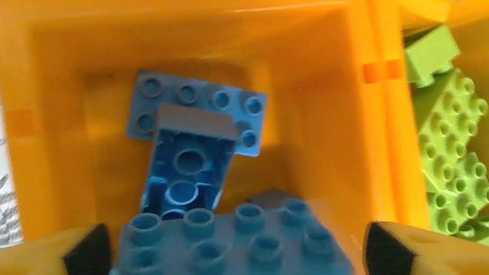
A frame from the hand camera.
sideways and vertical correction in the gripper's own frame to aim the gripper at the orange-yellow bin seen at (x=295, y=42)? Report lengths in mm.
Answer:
27 mm right, then 32 mm up
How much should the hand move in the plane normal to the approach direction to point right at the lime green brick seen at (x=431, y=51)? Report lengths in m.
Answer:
0.11 m right, then 0.02 m up
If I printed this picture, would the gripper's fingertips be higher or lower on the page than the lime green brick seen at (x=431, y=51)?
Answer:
lower
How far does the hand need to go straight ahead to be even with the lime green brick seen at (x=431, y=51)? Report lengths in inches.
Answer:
4 in
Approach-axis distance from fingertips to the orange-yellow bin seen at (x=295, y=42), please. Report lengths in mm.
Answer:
86 mm
